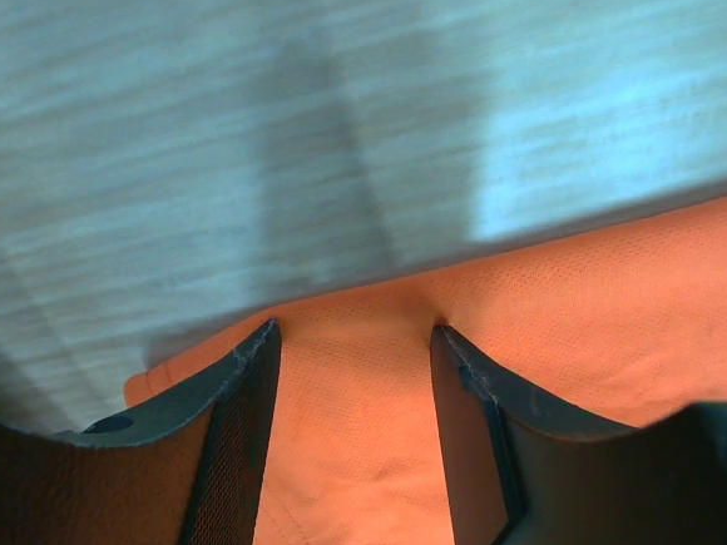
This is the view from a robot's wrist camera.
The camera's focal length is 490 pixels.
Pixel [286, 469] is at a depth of 18 cm.
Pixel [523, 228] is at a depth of 14 cm.
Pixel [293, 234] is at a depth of 14 cm.
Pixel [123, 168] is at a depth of 13 cm.
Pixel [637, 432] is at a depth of 4 cm.
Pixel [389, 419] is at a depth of 16 cm.
